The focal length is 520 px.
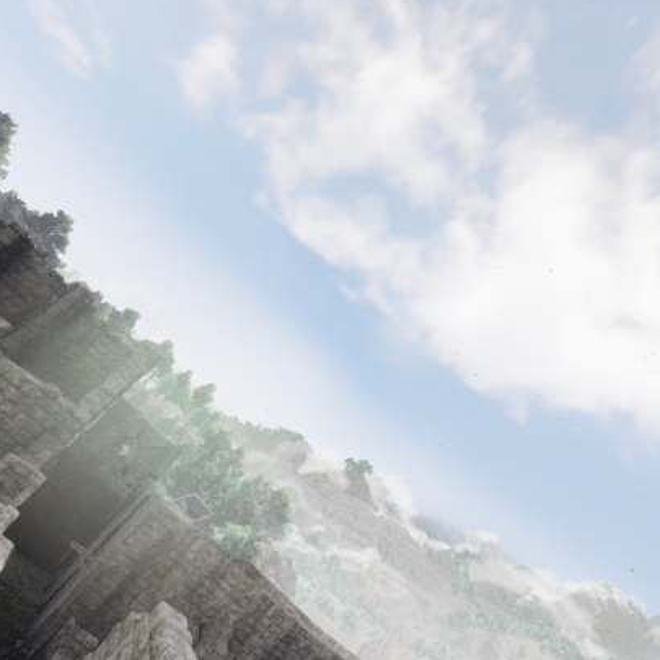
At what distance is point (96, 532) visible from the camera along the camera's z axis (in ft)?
103

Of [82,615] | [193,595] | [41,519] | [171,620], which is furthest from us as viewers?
[41,519]

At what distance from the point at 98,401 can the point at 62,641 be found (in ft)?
30.1

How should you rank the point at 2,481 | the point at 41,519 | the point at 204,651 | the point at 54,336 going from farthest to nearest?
the point at 41,519 > the point at 54,336 > the point at 204,651 > the point at 2,481

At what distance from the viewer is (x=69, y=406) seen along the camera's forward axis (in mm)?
21066

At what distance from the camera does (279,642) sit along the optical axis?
2492 centimetres

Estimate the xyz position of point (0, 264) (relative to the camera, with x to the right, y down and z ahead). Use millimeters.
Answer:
(-17480, -3345, 29177)

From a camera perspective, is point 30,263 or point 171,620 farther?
point 30,263

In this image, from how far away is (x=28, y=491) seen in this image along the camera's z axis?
15937 millimetres

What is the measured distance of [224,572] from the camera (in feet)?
80.9

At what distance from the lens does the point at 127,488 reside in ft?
119

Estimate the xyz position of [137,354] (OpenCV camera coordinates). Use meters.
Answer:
(-11.02, 1.54, 30.82)

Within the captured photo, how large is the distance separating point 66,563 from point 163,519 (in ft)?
45.9

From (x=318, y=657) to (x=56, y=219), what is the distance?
226 feet

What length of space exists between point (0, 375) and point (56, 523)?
1868 cm

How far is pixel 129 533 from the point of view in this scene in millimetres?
23365

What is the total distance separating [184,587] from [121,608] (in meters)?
2.70

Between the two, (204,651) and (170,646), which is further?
(204,651)

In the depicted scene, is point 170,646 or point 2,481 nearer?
point 170,646

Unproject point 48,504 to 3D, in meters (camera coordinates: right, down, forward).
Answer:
(-18.23, 11.48, 34.51)

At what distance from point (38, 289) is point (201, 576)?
58.2 feet

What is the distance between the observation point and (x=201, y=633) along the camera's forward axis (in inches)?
942

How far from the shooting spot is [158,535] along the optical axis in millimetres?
23736
